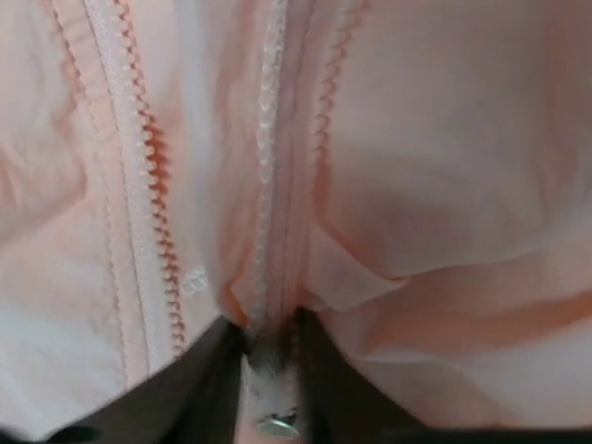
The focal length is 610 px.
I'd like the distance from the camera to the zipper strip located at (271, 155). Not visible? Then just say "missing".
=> 12.2 cm
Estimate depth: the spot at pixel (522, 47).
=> 11.3 cm
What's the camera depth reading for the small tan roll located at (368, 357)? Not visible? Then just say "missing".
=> missing
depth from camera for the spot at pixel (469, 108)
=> 11.8 cm
